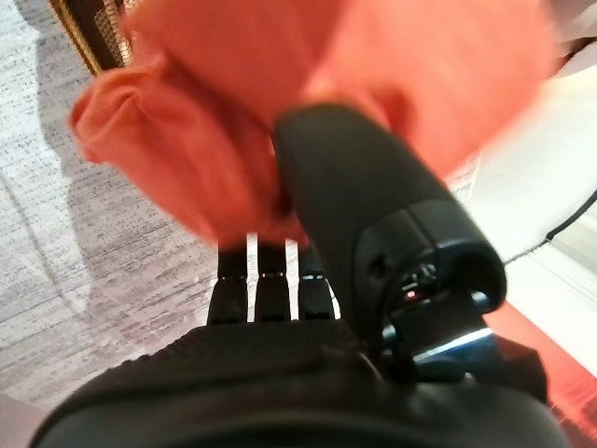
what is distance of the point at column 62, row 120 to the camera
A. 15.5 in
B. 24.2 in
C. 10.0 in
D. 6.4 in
B. 24.2 in
